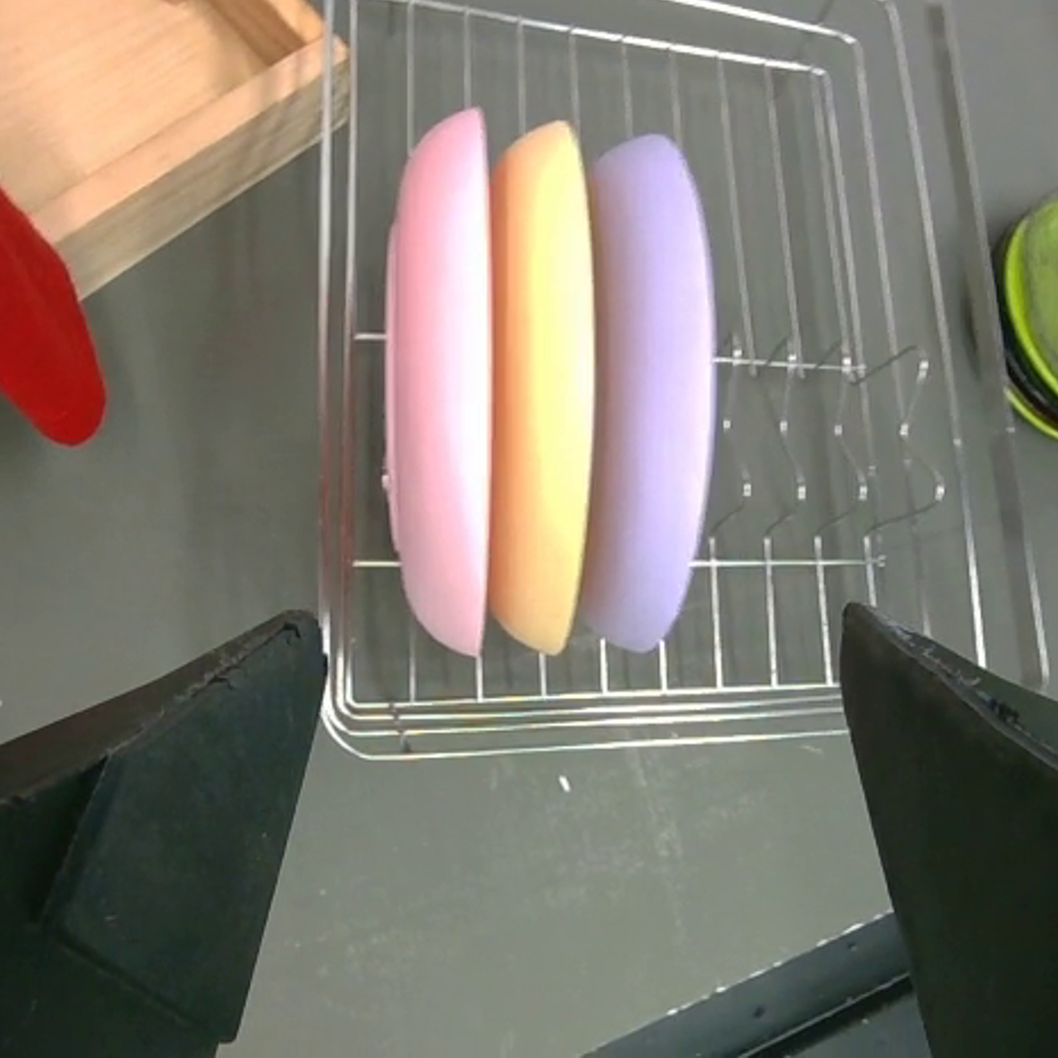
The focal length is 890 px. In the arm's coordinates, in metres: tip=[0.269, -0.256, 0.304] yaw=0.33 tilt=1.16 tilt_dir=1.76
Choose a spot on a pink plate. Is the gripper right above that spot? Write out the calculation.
Pink plate: pixel (440, 340)
Going straight down, the gripper lands at: (396, 707)
Offset right in the image: about -0.013 m (as if seen from straight overhead; perspective puts the point's pixel right of the landing spot)
Offset up in the image: about 0.090 m
Image right, in the arm's axes = (cos(yaw), sin(yaw)) = (cos(0.33), sin(0.33)) = (0.946, 0.324)
Image up, in the arm's axes = (-sin(yaw), cos(yaw)) = (-0.324, 0.946)
Move = offset right * image right + offset up * image up = -0.013 * (0.946, 0.324) + 0.090 * (-0.324, 0.946) = (-0.041, 0.081) m
Target = tip + move = (0.269, -0.256) + (-0.041, 0.081) = (0.228, -0.175) m
Distance to move = sqrt((-0.041)^2 + 0.081^2) = 0.091 m
Lined up (within 0.02 m)? 0.091 >= 0.02, so no
